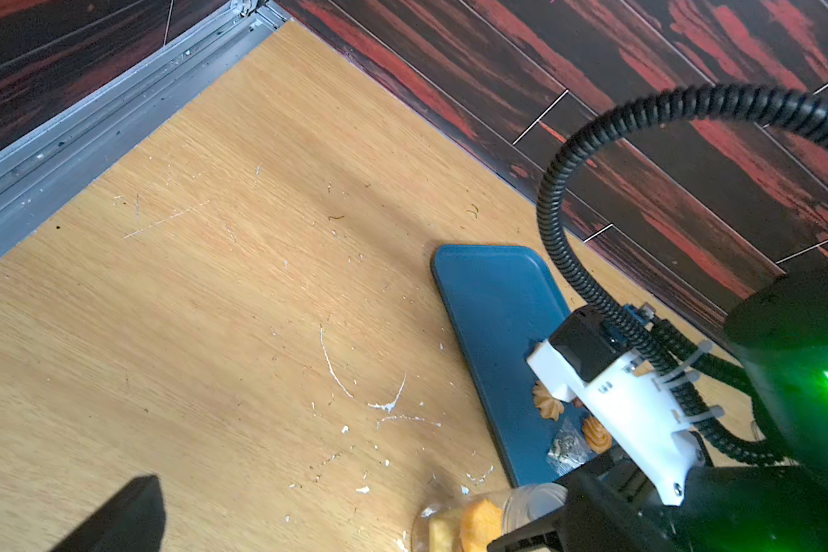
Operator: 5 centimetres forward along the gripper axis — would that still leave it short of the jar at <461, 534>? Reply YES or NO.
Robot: YES
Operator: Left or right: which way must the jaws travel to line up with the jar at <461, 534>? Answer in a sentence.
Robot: For alignment with the jar at <461, 534>, the direction of travel is right.
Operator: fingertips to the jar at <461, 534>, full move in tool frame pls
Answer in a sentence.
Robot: The gripper should go 7.6 centimetres to the right, 21.7 centimetres down and 12.6 centimetres forward.
